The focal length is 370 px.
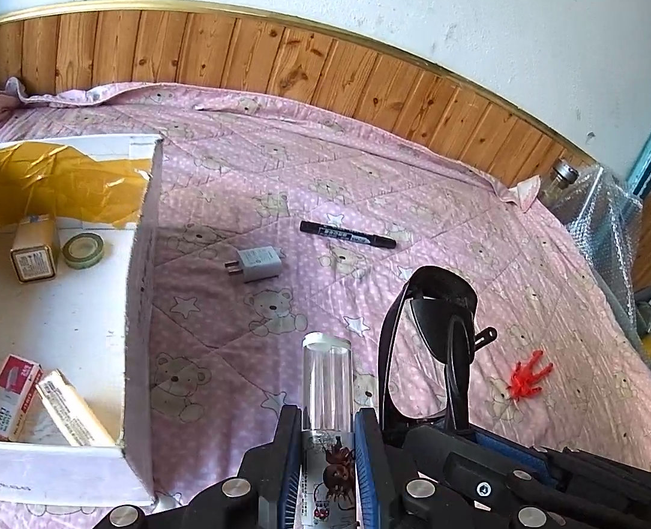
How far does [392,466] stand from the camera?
0.273 feet

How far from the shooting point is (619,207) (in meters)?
0.799

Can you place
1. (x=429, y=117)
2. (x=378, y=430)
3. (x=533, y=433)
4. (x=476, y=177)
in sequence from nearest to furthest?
(x=378, y=430) → (x=533, y=433) → (x=429, y=117) → (x=476, y=177)

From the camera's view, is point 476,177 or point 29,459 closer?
point 29,459

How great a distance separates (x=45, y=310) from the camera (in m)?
0.276

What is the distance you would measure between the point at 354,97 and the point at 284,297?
0.505 m

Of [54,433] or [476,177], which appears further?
[476,177]

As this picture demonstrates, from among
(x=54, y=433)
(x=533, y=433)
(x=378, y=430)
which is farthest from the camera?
(x=533, y=433)

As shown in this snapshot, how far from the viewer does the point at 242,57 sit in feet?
2.016

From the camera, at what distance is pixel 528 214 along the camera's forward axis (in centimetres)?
81.8

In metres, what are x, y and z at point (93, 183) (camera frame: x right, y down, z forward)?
(-0.246, -0.096, 0.335)

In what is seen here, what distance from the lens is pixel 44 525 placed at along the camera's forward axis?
0.151m

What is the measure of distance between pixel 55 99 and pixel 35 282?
489 millimetres

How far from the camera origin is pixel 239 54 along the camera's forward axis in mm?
611

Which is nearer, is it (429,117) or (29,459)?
(29,459)

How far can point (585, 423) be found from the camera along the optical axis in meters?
0.386

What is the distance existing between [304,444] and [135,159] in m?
0.340

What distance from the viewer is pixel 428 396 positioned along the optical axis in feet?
1.122

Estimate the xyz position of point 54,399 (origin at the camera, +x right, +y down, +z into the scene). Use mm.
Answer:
(-178, 80, 181)

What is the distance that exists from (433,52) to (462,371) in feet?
2.362

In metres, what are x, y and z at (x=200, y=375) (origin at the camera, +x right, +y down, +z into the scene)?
(-0.107, 0.091, 0.289)

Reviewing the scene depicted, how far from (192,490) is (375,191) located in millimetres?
531

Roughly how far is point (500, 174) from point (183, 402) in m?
0.884
